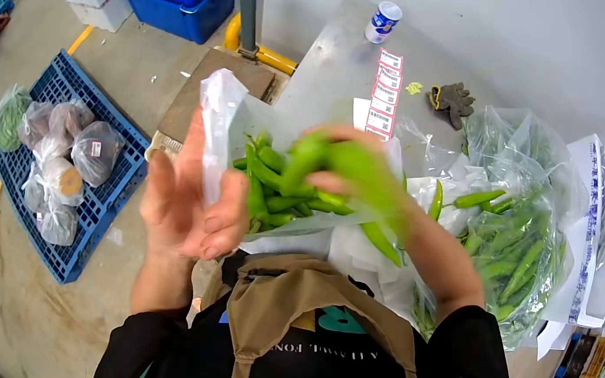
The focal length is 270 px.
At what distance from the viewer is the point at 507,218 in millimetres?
481

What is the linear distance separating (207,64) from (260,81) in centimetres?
21.7

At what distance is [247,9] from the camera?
0.71 metres

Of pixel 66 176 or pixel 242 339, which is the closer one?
pixel 242 339

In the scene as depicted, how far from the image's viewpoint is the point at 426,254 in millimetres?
322

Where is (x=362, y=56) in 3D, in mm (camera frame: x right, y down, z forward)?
(168, -362, 667)

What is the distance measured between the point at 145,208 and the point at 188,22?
1476mm

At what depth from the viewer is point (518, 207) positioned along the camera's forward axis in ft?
1.54

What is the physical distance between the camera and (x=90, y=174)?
3.254 ft

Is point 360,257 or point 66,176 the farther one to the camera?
point 66,176

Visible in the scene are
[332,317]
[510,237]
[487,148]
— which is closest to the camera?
[332,317]

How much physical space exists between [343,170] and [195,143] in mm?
145

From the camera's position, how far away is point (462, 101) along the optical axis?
0.67 m

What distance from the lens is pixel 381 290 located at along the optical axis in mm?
569

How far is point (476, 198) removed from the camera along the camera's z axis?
1.973ft

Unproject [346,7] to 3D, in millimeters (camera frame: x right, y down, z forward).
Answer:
(137, -546, 675)

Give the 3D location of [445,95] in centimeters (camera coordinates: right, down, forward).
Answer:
(40.4, -25.5, 64.8)

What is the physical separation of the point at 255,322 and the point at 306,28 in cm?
120.1

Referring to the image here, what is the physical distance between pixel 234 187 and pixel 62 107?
4.388 ft

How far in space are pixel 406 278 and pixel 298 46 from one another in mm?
1181

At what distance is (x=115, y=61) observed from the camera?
1297 millimetres

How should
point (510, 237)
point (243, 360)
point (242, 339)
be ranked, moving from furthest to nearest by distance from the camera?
point (510, 237)
point (242, 339)
point (243, 360)

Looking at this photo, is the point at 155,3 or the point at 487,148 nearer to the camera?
the point at 487,148
